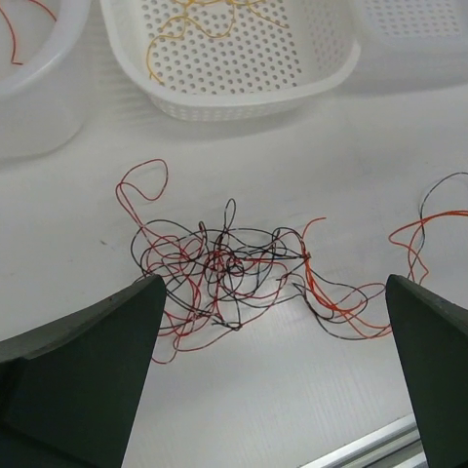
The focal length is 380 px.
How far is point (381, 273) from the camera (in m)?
0.433
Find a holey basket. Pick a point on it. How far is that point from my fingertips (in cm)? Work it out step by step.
Where the fingertips would meet: pixel (273, 284), depth ≈ 14.9 cm
Holey basket: pixel (277, 53), depth ≈ 45.0 cm
Ahead = object depth - fingertip depth = 45.0 - 14.9 = 30.1 cm
Right of the fingertips ≈ 0.1 cm
Down from the fingertips ≈ -23.8 cm
Straight-line distance = √(ahead² + right² + down²) = √(30.1² + 0.1² + (-23.8)²) = 38.4 cm
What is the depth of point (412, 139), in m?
0.475
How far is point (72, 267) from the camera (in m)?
0.364
